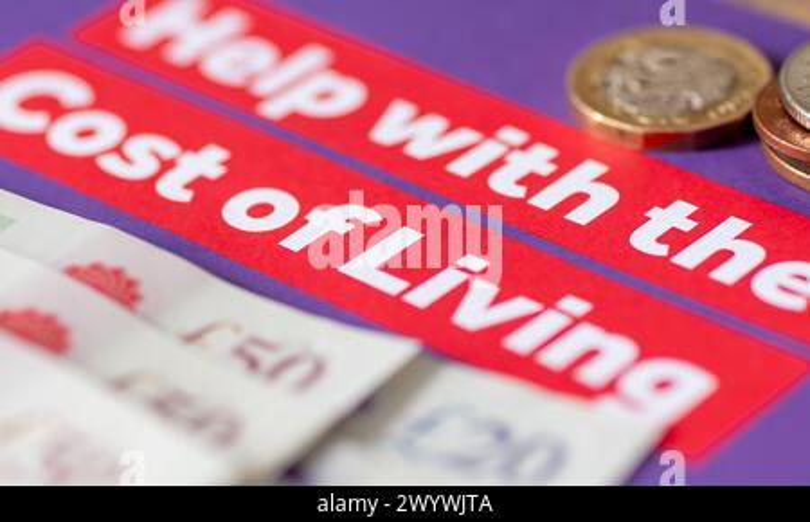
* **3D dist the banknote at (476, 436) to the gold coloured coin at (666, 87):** 2.6 inches.
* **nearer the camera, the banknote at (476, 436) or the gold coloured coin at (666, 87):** The banknote.
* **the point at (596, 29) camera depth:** 11.8 inches.
